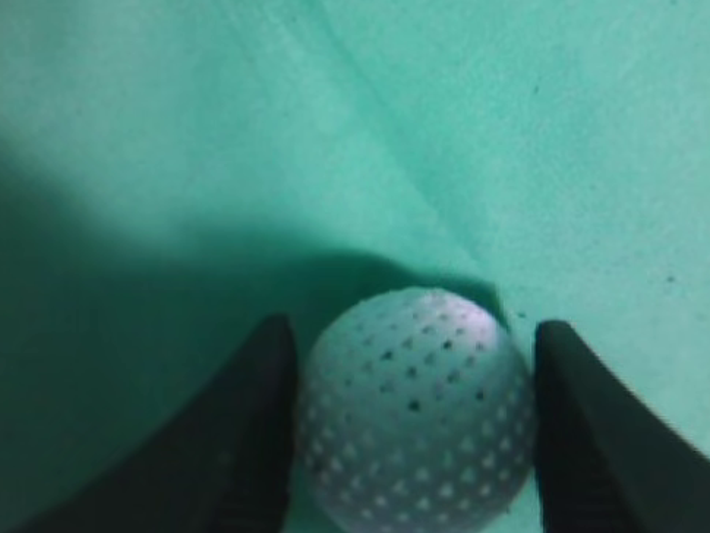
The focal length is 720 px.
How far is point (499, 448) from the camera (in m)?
0.101
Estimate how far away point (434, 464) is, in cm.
9.8
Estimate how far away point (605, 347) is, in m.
0.140
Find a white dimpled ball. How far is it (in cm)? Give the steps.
Position in the image: (417, 413)
Edge pixels: (296, 413), (535, 413)
Apparent span = 535 − 296 = 239 px
Actual span ≈ 3.5 cm
Depth = focal length × actual span / apparent span = 720 × 3.5 / 239 = 10.5 cm
